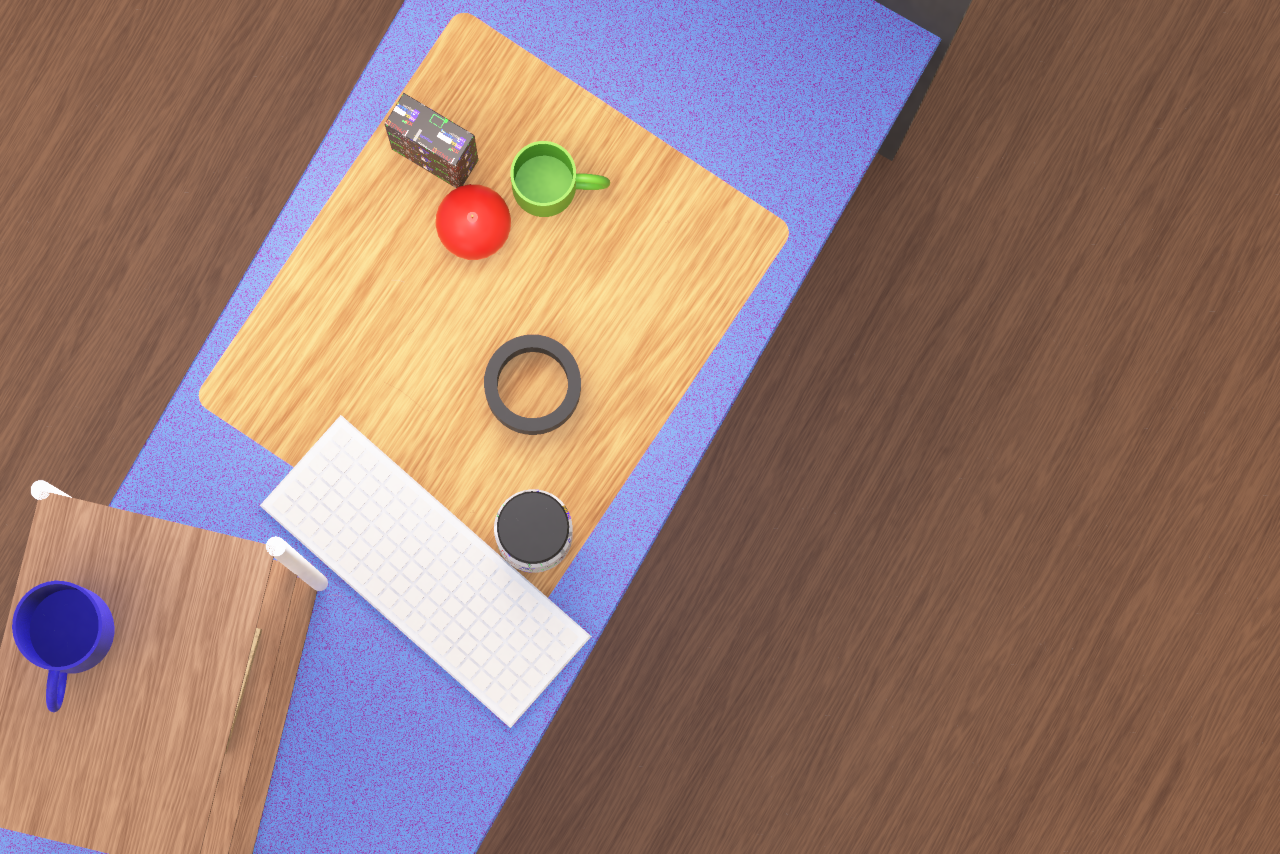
(1) How far into the scene is the jar near (533, 530), counting from the camera?
Solution: The camera is 4.26 m from the jar near (533, 530).
(2) What's the depth of the box near (431, 141) in this frame?
Solution: Roughly 4.25 m.
(3) Where along the depth axis is the keyboard near (425, 571), counting from the camera?
Solution: The depth is 4.37 m.
(4) Under 2 m from the camera, the mug near (548, 179)?
Solution: No.
(5) which of the spot at (588, 675) and the spot at (558, 411) does the camera see from farther away
Solution: It would be the spot at (588, 675).
